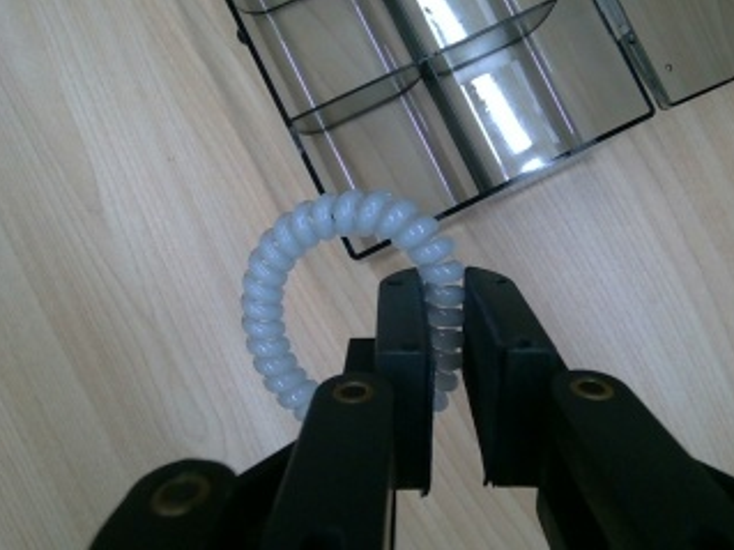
- the tabletop @ 86,228 distance from viewpoint (meters): 0.223
- depth reading for pixel 447,113 (meters): 0.222
- sensor-to-pixel 187,134 distance (meters): 0.224
- nearest pick (pixel 369,422, pixel 534,238): pixel 369,422
- the tabletop @ 86,228 to pixel 493,348 dist (meters): 0.206
- farther of pixel 493,348 and pixel 390,102: pixel 390,102
- viewer distance to pixel 222,413 (meters): 0.218
- 3D distance between pixel 187,134 and pixel 390,102 (meters): 0.090
